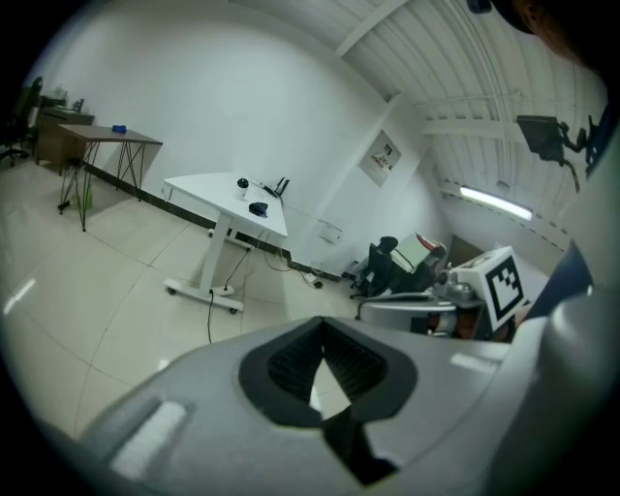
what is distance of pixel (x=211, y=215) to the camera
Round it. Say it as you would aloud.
one hundred forty-eight centimetres
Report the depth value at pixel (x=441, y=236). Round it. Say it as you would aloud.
three hundred six centimetres
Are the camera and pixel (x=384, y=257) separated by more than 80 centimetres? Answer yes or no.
yes
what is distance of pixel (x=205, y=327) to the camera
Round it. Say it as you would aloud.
sixty-nine centimetres
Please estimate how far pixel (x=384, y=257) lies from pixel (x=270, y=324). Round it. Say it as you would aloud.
one hundred forty-four centimetres
